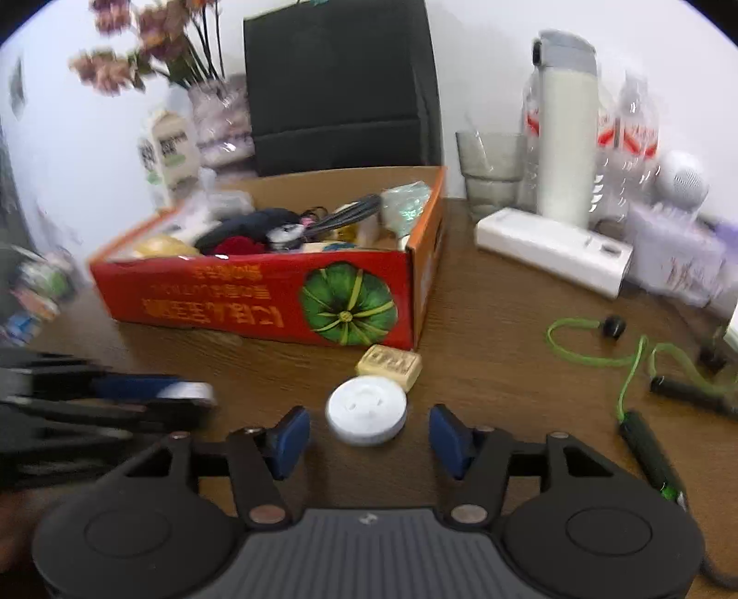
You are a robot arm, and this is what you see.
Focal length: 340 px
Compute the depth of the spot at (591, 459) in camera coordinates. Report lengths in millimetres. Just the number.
71
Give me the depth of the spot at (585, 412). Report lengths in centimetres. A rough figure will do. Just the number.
16
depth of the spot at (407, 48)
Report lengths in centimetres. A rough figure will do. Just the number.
28
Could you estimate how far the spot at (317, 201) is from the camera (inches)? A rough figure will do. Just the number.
16
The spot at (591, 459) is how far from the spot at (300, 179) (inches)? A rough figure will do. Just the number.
16
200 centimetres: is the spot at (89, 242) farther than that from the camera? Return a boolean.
False
